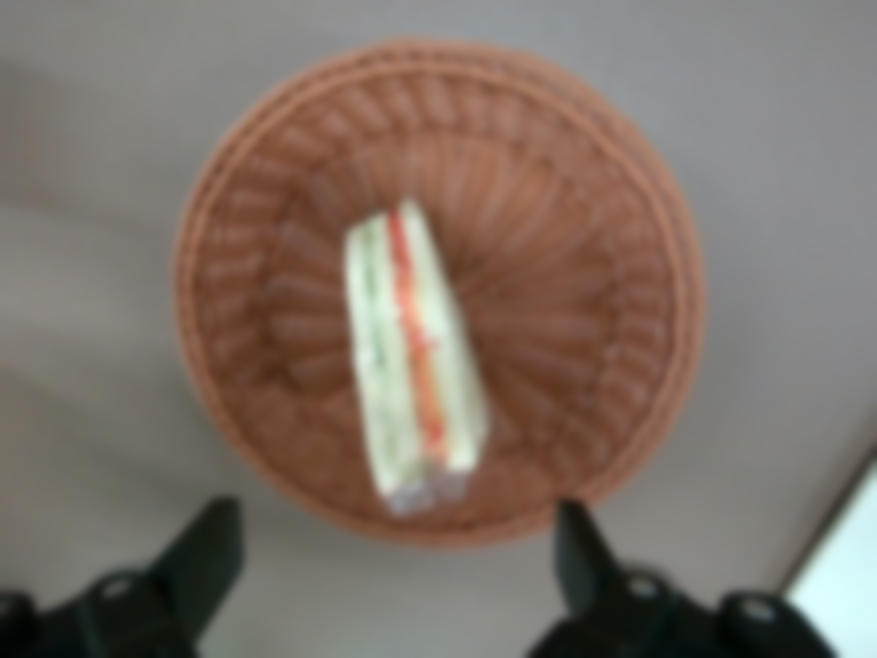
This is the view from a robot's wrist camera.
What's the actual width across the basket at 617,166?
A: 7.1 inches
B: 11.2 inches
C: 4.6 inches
B
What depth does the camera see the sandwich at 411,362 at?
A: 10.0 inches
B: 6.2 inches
A
